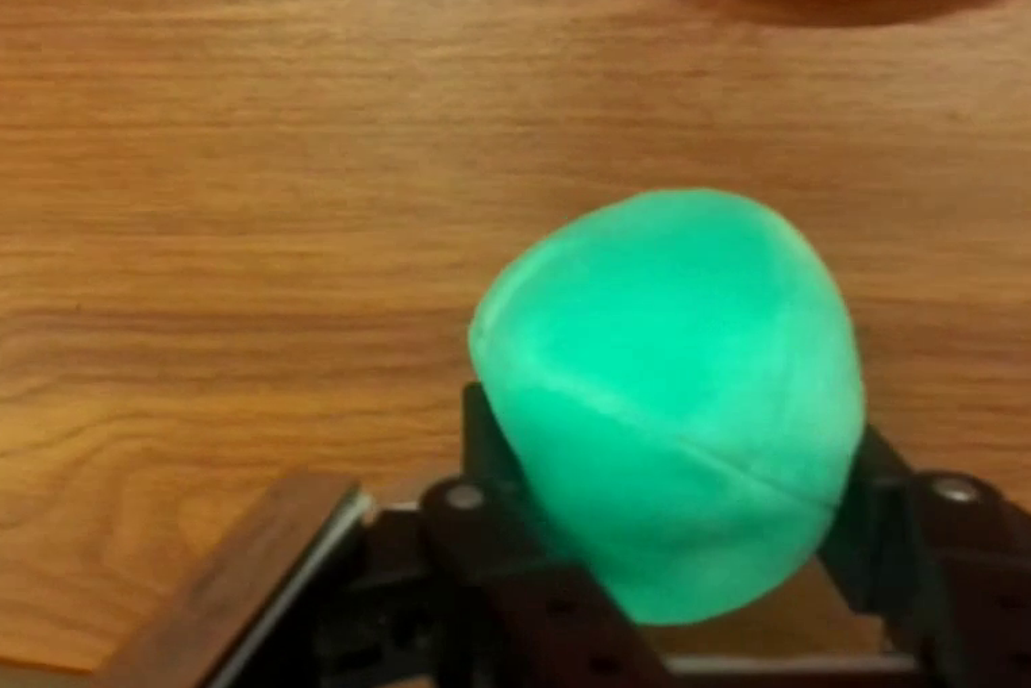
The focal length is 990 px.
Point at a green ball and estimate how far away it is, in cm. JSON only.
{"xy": [685, 311], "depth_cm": 13.8}
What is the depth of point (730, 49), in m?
0.193
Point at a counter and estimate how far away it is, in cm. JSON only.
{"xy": [22, 189], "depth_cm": 22.6}
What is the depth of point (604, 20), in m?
0.198
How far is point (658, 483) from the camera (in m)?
0.132
